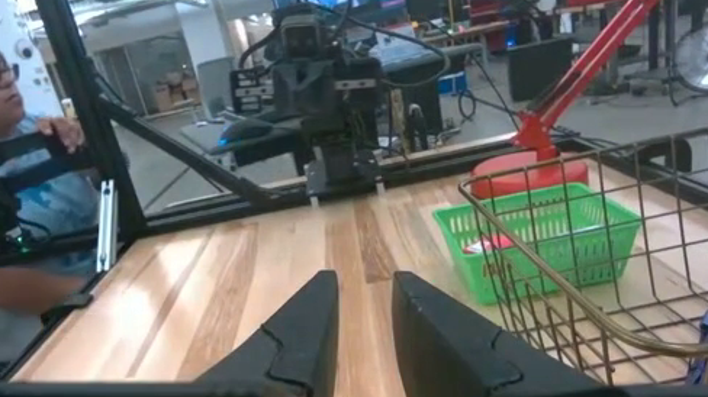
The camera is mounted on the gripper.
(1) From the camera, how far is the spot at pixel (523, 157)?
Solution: 656mm
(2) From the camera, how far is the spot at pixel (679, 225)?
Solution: 474mm
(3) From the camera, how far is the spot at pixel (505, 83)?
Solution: 3846mm
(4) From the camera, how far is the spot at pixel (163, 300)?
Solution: 523mm
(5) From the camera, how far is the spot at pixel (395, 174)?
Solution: 751mm
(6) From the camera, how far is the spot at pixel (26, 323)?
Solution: 588mm
